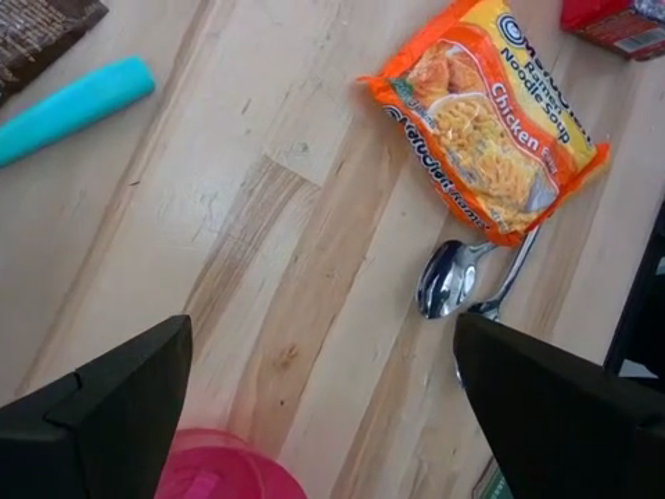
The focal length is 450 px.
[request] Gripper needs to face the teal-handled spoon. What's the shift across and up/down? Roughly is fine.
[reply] 4 inches to the left, then 2 inches up
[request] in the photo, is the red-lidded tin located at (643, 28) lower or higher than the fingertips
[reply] higher
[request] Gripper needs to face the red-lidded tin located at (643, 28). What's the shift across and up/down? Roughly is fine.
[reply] 9 inches to the right, then 4 inches up
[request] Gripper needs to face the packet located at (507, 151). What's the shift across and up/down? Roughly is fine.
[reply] 5 inches to the right, then 1 inch up
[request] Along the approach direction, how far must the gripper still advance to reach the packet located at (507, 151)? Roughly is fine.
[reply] 6 inches
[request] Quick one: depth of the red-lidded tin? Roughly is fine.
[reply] 12 inches
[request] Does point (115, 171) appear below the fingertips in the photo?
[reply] no
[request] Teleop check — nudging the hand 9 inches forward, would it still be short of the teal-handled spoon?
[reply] no
